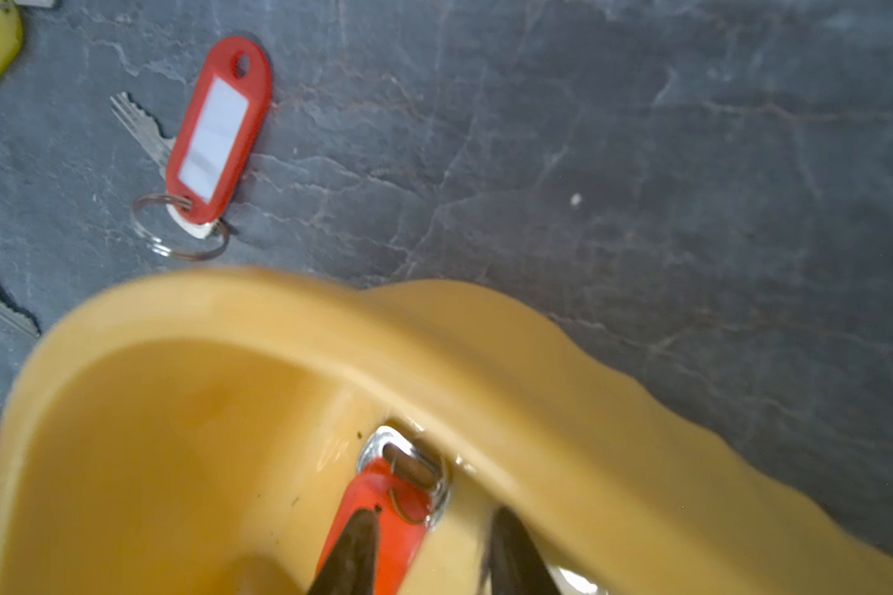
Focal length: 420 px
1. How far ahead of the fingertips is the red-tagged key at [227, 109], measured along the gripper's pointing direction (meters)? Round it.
0.05
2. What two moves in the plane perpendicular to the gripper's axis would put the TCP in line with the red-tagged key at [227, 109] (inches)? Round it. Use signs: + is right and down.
[-2, -3]
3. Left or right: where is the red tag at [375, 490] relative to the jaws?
left
